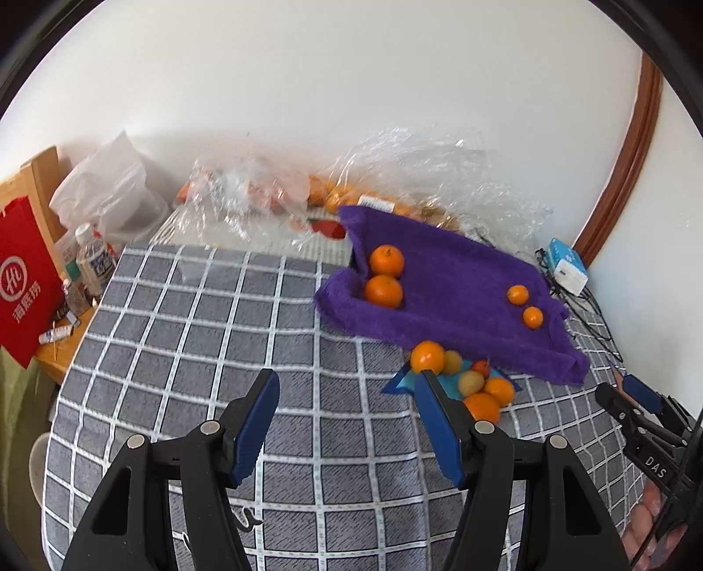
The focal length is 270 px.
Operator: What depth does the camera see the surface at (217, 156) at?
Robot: 32.5 centimetres
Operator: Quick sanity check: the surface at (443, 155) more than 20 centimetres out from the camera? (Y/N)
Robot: Y
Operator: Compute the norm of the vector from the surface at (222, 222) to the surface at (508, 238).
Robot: 51.5 centimetres
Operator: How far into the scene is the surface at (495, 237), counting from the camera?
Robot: 42.9 centimetres
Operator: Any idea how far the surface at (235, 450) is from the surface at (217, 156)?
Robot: 40.5 centimetres
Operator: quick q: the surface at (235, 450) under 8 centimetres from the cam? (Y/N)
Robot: Y
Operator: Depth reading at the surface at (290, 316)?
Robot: 26.1 centimetres
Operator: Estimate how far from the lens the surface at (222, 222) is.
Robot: 29.9 centimetres
